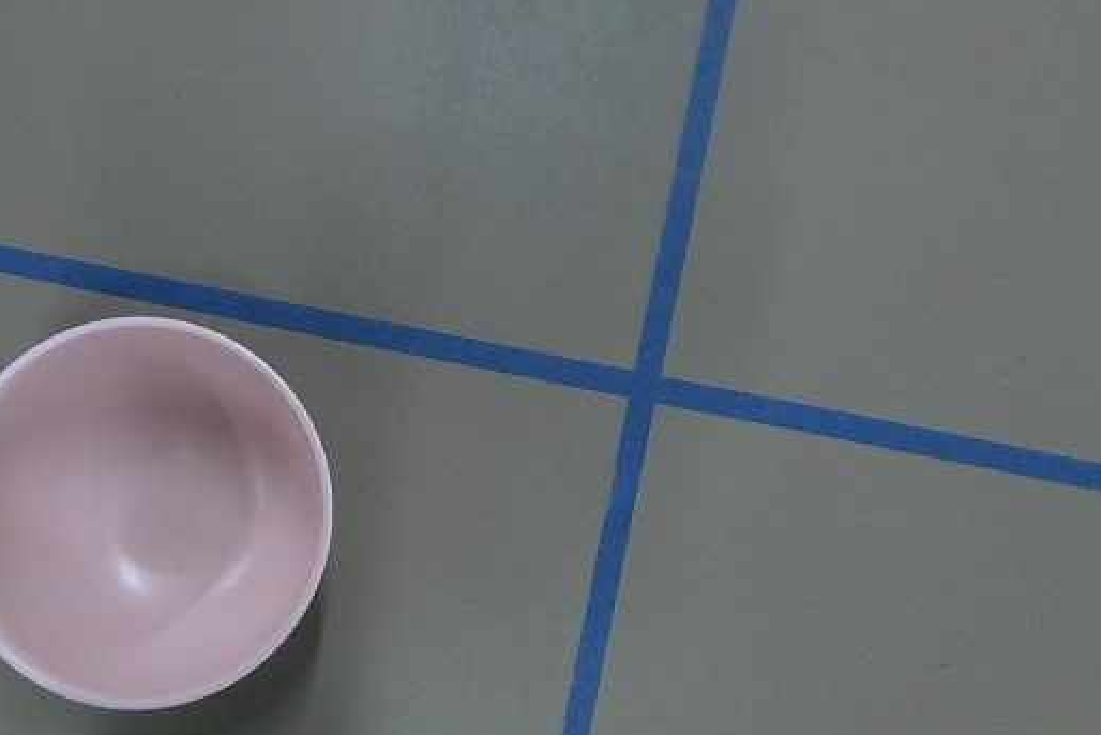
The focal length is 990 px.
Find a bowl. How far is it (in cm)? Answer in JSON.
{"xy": [138, 493], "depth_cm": 36.8}
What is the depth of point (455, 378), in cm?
37.1
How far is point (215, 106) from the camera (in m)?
0.37
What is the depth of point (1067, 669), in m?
0.37
